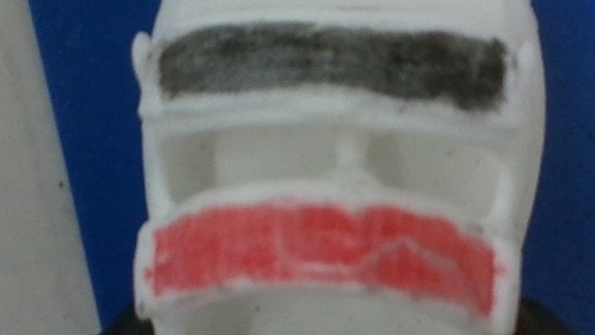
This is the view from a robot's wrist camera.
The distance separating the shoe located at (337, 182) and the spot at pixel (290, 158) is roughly 0.7 cm.
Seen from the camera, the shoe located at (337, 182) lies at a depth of 9.0 cm.
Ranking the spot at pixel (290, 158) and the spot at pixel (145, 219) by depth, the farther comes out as the spot at pixel (145, 219).
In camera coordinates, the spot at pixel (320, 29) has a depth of 9.2 cm.
